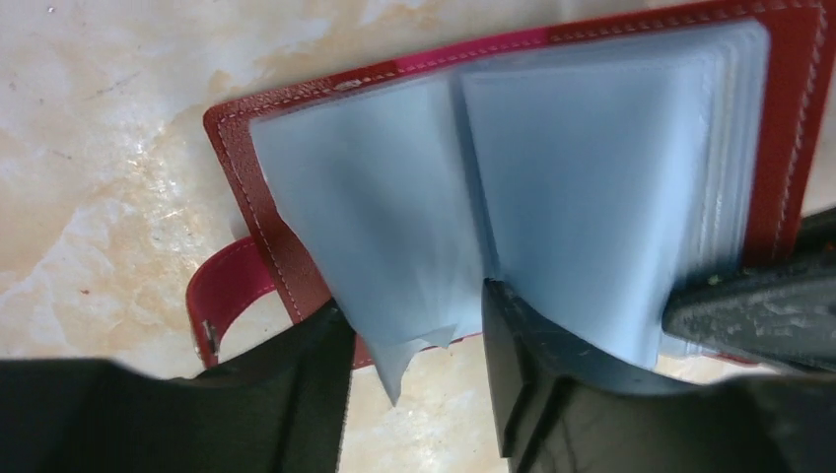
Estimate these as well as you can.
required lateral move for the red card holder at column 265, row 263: Left.
